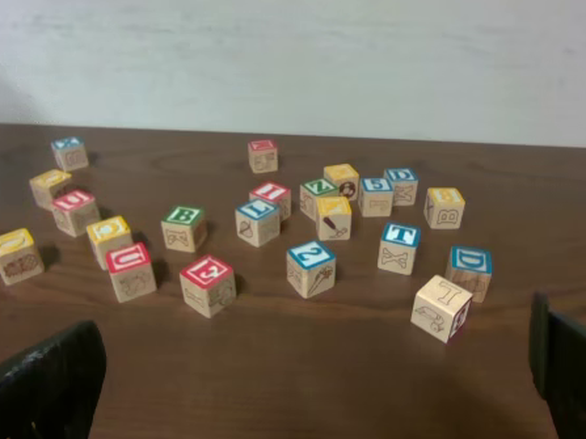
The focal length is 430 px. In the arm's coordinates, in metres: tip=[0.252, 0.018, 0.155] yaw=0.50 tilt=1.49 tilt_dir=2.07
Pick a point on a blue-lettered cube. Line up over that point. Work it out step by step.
Blue-lettered cube: at (311, 258)
Going straight down, the gripper lands: below the picture
Gap right in the picture ≈ -0.002 m
Gap up in the picture ≈ 0.204 m
Picture right, in the arm's axes = (cos(yaw), sin(yaw)) = (cos(0.50), sin(0.50)) = (0.878, 0.479)
Picture up, in the arm's axes = (-sin(yaw), cos(yaw)) = (-0.479, 0.878)
Move = gap right × picture right + gap up × picture up = -0.002 × (0.878, 0.479) + 0.204 × (-0.479, 0.878) = (-0.099, 0.178) m
Goal = tip + move = (0.252, 0.018) + (-0.099, 0.178) = (0.153, 0.196) m
Length of the move = √((-0.099)² + 0.178²) = 0.204 m
Lined up already (within 0.02 m)? 0.204 ≥ 0.02, so no
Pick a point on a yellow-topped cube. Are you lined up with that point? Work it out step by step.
Yellow-topped cube: at (110, 235)
Going straight down, the gripper lands: below the picture
Gap right in the picture ≈ -0.169 m
Gap up in the picture ≈ 0.229 m
Picture right, in the arm's axes = (cos(yaw), sin(yaw)) = (cos(0.50), sin(0.50)) = (0.878, 0.479)
Picture up, in the arm's axes = (-sin(yaw), cos(yaw)) = (-0.479, 0.878)
Move = gap right × picture right + gap up × picture up = -0.169 × (0.878, 0.479) + 0.229 × (-0.479, 0.878) = (-0.258, 0.120) m
Goal = tip + move = (0.252, 0.018) + (-0.258, 0.120) = (-0.006, 0.138) m
Length of the move = √((-0.258)² + 0.120²) = 0.285 m
Lined up (within 0.02 m)? 0.285 ≥ 0.02, so no
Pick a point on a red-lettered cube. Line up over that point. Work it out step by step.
Red-lettered cube: at (206, 277)
Going straight down, the gripper lands: below the picture
Gap right in the picture ≈ -0.079 m
Gap up in the picture ≈ 0.181 m
Picture right, in the arm's axes = (cos(yaw), sin(yaw)) = (cos(0.50), sin(0.50)) = (0.878, 0.479)
Picture up, in the arm's axes = (-sin(yaw), cos(yaw)) = (-0.479, 0.878)
Move = gap right × picture right + gap up × picture up = -0.079 × (0.878, 0.479) + 0.181 × (-0.479, 0.878) = (-0.156, 0.121) m
Goal = tip + move = (0.252, 0.018) + (-0.156, 0.121) = (0.096, 0.139) m
Length of the move = √((-0.156)² + 0.121²) = 0.197 m
Lined up already (within 0.02 m)? 0.197 ≥ 0.02, so no
